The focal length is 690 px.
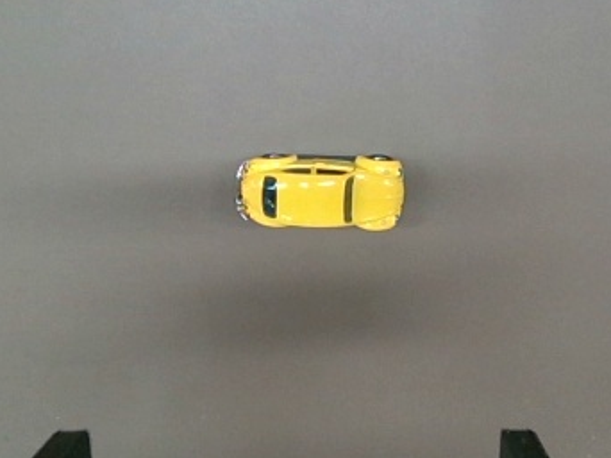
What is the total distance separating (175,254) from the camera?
0.48 m

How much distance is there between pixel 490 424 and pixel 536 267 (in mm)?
125

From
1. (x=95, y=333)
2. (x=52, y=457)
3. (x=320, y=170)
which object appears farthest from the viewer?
(x=95, y=333)

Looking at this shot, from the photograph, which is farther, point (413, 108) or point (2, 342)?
point (2, 342)

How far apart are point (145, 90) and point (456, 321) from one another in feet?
0.87

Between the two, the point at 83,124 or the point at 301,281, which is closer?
the point at 83,124

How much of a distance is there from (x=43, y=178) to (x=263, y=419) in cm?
22.8

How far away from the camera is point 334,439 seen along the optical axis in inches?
20.38

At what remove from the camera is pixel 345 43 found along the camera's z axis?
44.1cm

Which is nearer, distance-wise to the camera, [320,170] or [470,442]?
[320,170]

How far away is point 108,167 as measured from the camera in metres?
0.46

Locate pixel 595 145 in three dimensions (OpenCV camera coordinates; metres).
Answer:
(0.197, -0.056, 0.457)

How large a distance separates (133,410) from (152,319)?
72 mm

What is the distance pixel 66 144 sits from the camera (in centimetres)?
46.0

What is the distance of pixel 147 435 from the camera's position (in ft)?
1.70

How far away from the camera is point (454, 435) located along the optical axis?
517mm

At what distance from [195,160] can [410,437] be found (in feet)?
0.84

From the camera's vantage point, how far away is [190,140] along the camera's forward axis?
0.46m

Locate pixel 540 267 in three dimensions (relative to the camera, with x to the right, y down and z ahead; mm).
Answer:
(165, 27, 481)

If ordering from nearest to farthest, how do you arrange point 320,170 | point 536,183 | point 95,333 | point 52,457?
point 52,457 < point 320,170 < point 536,183 < point 95,333

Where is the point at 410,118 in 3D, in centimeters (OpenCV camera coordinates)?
(7.0, -7.3, 45.4)

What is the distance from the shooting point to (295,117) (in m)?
0.45

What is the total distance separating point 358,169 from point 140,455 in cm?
26.7
